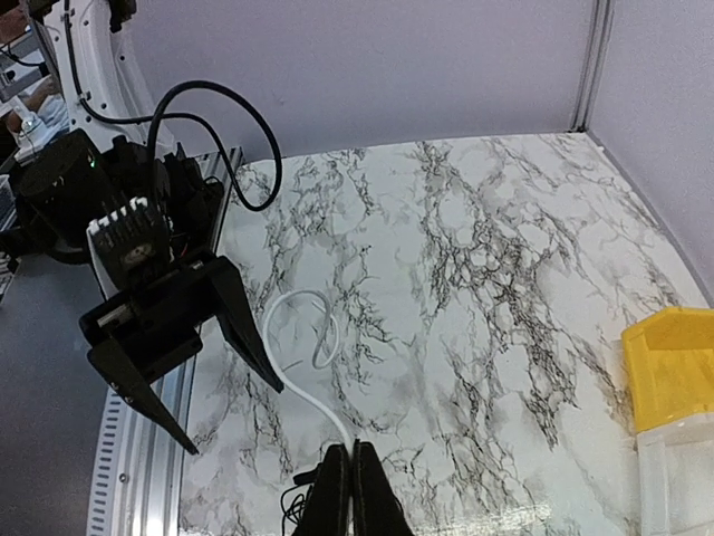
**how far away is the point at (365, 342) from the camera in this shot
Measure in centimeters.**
42.6 cm, roughly.

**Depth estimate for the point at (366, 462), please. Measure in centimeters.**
Close to 8.1 cm.

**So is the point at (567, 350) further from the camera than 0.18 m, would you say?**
yep

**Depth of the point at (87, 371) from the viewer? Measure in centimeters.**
43.4 cm from the camera.

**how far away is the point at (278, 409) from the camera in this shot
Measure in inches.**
15.1 in from the camera.

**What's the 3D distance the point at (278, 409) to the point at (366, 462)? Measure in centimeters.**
roughly 33.1 cm

